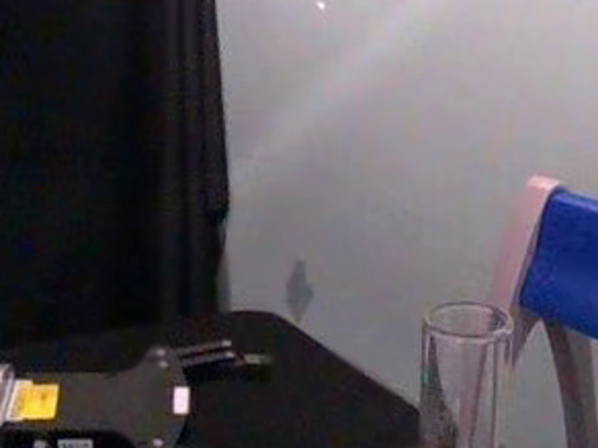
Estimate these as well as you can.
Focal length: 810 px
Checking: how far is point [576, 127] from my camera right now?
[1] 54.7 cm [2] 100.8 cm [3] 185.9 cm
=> 1
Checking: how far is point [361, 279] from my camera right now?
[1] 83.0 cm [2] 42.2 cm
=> 1
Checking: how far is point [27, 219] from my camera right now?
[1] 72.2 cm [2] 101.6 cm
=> 2
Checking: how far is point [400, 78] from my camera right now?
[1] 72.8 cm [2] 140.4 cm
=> 1
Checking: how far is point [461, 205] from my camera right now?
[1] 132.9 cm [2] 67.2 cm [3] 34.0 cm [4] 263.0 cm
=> 2
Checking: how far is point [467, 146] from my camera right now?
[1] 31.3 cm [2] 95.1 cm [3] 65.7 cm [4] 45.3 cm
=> 3
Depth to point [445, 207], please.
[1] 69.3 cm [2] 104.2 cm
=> 1
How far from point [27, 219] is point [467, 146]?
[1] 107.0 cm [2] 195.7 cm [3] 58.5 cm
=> 3
